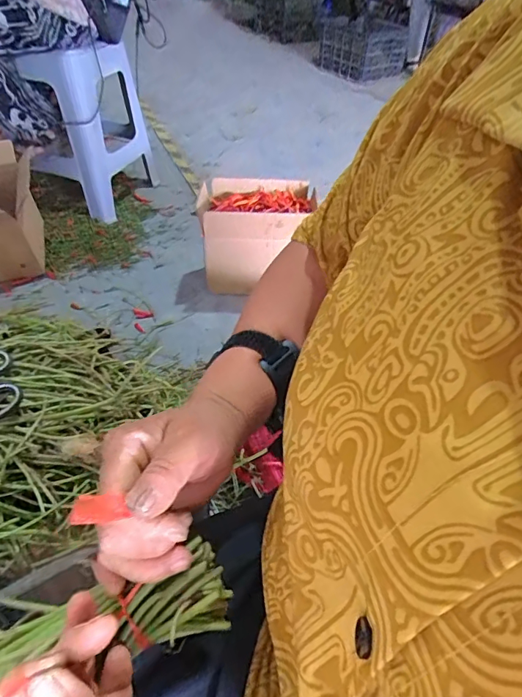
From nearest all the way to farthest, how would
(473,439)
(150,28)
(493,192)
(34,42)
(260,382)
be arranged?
(473,439), (493,192), (260,382), (34,42), (150,28)

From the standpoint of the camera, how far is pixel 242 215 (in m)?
1.098

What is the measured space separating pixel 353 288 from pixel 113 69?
1605 mm

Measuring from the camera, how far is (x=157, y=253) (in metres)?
1.426

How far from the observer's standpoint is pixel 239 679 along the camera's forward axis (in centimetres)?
28.0

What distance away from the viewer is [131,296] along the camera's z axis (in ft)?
4.087

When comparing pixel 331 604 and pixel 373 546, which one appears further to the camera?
pixel 331 604

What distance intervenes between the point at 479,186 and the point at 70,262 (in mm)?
1374

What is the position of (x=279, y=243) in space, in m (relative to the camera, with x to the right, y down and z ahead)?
(0.048, -0.267, 1.168)

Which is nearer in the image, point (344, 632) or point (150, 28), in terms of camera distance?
point (344, 632)

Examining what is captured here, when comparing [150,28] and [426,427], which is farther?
[150,28]

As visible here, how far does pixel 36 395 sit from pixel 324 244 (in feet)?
1.247

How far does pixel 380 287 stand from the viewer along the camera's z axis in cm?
19.1

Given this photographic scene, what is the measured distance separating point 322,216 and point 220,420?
18.0cm

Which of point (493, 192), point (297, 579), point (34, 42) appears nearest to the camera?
point (493, 192)

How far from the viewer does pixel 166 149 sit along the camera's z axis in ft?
6.790

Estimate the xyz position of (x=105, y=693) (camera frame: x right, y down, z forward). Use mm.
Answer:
(-76, 169, 224)

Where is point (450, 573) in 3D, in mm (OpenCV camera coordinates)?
(53, 63, 129)

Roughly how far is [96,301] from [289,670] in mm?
1142

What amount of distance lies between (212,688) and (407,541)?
0.212 meters

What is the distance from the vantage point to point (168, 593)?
0.251 m

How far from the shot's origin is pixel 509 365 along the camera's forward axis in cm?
14.6

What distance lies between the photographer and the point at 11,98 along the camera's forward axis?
1345 mm
